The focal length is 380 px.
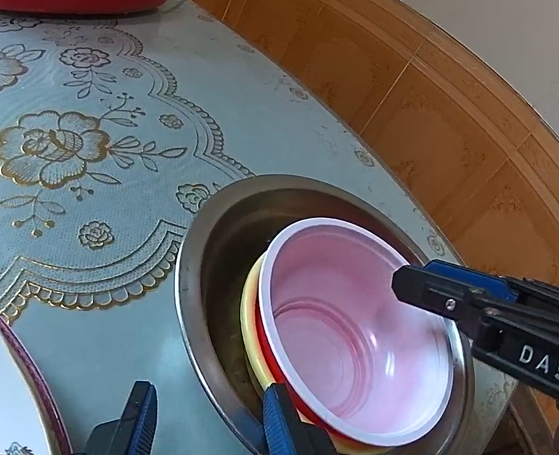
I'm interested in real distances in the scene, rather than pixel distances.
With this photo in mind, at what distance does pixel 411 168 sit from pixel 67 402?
112.8cm

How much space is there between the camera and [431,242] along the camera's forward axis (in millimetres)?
383

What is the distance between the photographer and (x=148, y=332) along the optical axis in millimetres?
178

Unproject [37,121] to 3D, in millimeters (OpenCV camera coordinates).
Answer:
(-182, -92, 242)

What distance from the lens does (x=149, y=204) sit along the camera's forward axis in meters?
0.236

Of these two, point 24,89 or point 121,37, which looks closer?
point 24,89

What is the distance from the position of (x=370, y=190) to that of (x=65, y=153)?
0.289m

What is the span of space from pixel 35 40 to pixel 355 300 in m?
0.428

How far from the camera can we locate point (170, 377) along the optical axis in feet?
0.550

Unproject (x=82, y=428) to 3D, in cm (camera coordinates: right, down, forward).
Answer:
(-8.5, 8.7, 13.1)

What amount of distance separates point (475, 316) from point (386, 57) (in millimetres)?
1139

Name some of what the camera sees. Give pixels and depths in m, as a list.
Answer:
- yellow bowl (249, 319): 0.143 m
- table (64, 124): 0.254 m
- large steel basin (211, 258): 0.166 m

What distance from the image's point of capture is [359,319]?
0.204m

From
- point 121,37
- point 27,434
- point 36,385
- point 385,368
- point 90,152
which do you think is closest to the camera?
point 27,434

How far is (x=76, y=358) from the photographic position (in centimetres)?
15.0

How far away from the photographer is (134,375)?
0.160 meters

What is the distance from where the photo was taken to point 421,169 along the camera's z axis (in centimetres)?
108.4

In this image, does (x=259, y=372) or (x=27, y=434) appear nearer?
(x=27, y=434)
